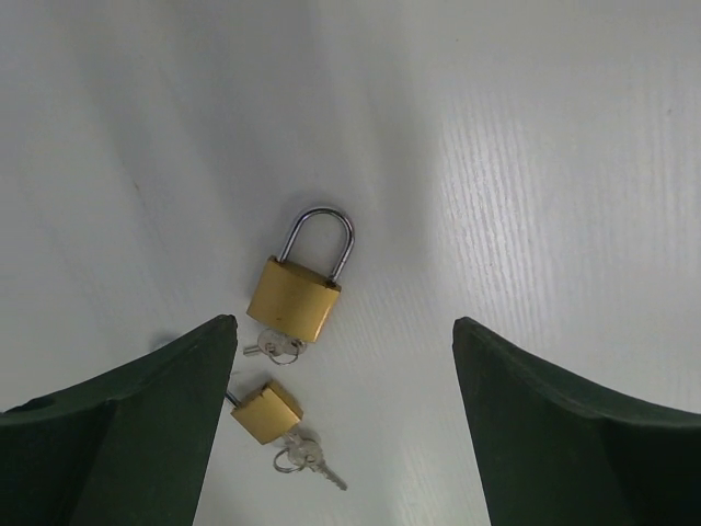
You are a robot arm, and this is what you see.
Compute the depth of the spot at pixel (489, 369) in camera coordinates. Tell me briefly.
Looking through the camera, the spot at pixel (489, 369) is about 0.108 m away.

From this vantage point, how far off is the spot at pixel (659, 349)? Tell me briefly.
Seen from the camera, the spot at pixel (659, 349) lies at a depth of 0.209 m.

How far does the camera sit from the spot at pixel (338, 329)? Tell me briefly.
Along the camera's viewing axis, the spot at pixel (338, 329) is 0.218 m out.

